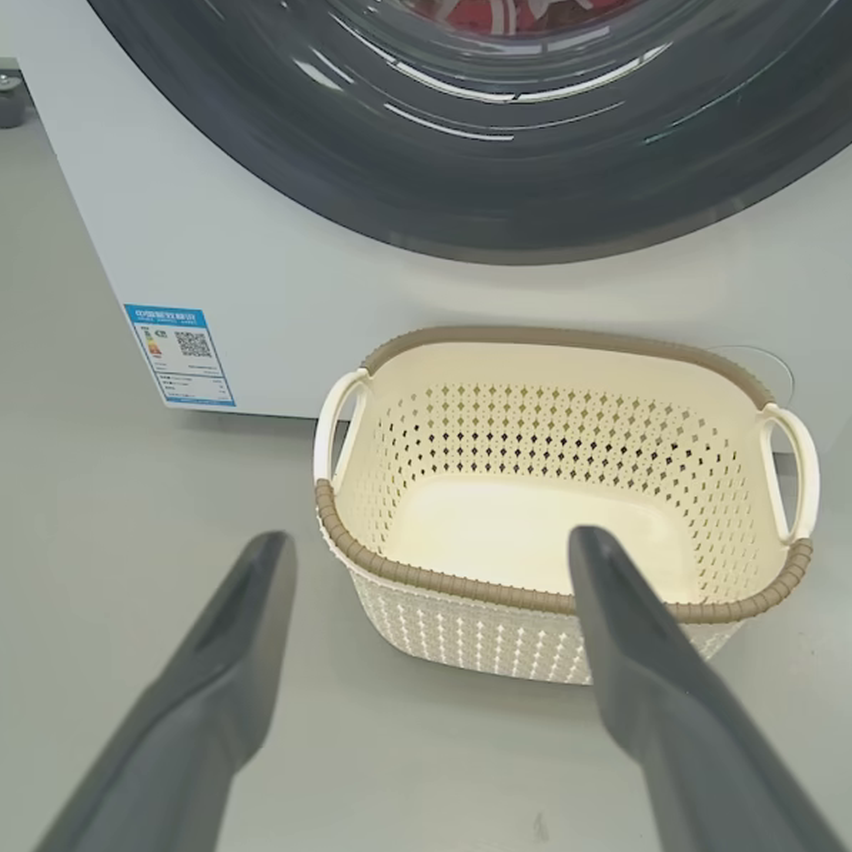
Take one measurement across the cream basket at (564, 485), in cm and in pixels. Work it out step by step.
Real size: about 24.0 cm
Edge pixels: (545, 680), (580, 332)
Apparent size = sqrt((580 - 545)^2 + (680 - 332)^2) = 350 px
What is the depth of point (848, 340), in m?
0.479
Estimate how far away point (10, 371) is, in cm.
69.4
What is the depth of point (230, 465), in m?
0.611
